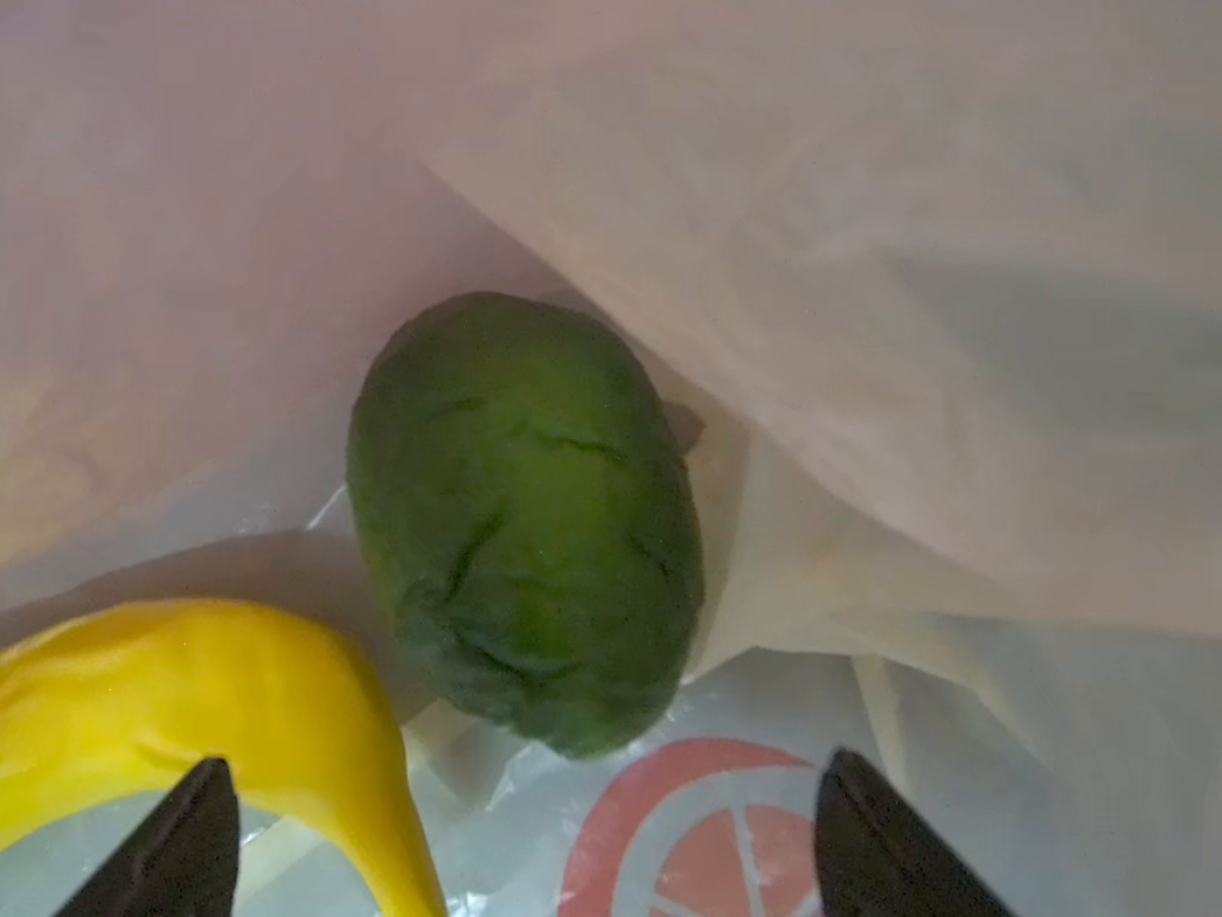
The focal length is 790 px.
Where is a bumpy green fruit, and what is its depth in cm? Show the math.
Location: (519, 469)
Opposite edges: (368, 562), (688, 489)
Span in the image = sqrt((688 - 368)**2 + (562 - 489)**2) = 328 px
True span ~ 5.7 cm
Depth = focal length * true span / span in the image = 790 * 5.7 / 328 = 13.7 cm
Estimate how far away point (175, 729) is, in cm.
14.8
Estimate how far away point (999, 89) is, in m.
0.196
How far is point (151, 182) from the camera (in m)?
0.202
